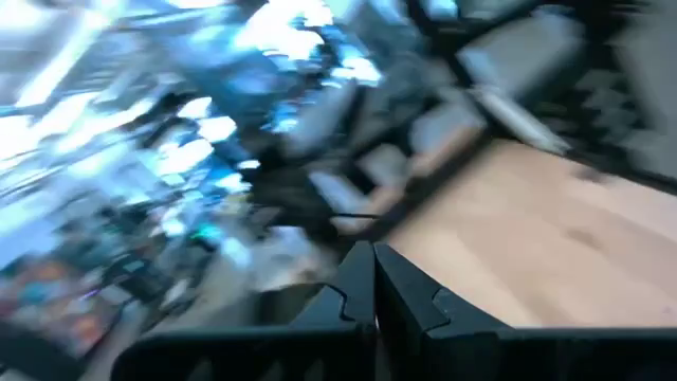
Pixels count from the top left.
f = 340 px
- is point (571, 206) more distant from the lens than point (497, 116)
- No
- depth of point (369, 249)
No need to be exact.
- Around 10 centimeters.
- Estimate, in the real 3D scene, the distance from point (497, 116) to point (369, 249). No need to be exact.
- roughly 54 centimeters
- At what distance from the camera does point (609, 33) appear? No need to be exact.
- The depth is 57 centimeters.
- Could you estimate how far point (314, 323) is from the camera? No need to be exact.
- About 6 centimeters.
- Checking: how far is point (482, 112) from my camera right now? No need to be exact.
- Its depth is about 58 centimeters.
